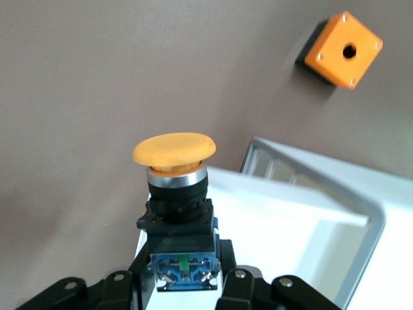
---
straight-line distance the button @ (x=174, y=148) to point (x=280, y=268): 10.1 inches
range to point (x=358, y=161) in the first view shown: 19.5 inches
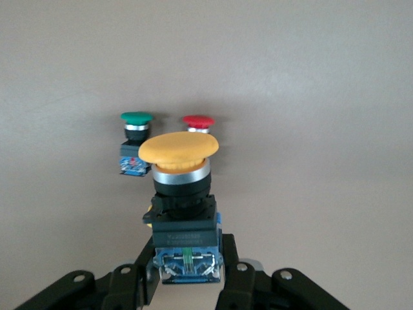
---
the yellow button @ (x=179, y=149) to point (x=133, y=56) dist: 9.4 inches
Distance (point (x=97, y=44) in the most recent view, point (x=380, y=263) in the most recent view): 19.0 inches
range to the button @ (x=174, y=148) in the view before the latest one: 4.9 inches
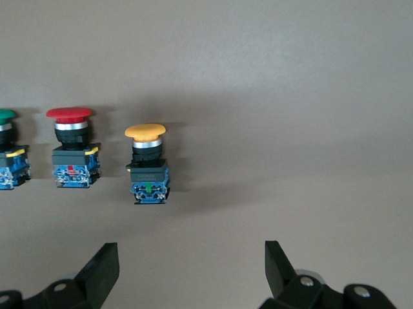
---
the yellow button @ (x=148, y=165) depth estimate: 9.9 inches
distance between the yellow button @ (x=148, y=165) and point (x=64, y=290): 6.2 inches
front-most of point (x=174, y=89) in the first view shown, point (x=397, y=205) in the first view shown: point (x=397, y=205) in the first view shown
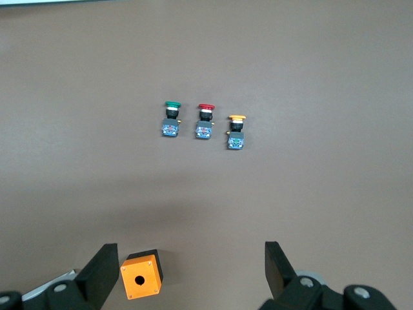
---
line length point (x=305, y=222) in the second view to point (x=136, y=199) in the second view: 9.4 inches
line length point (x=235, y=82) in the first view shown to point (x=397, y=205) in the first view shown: 11.6 inches
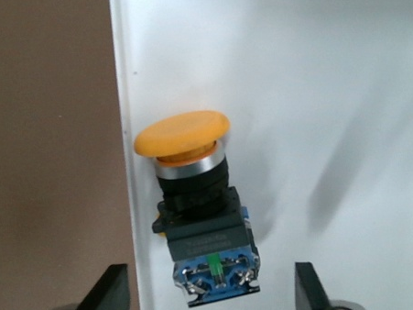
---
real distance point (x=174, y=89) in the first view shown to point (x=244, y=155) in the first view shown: 6.4 inches
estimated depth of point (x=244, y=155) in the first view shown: 18.0 inches
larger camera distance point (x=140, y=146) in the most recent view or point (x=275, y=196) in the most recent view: point (x=275, y=196) in the most recent view
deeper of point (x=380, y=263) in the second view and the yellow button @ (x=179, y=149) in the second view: point (x=380, y=263) in the second view
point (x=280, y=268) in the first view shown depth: 12.3 inches
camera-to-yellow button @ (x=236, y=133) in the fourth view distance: 22.5 inches
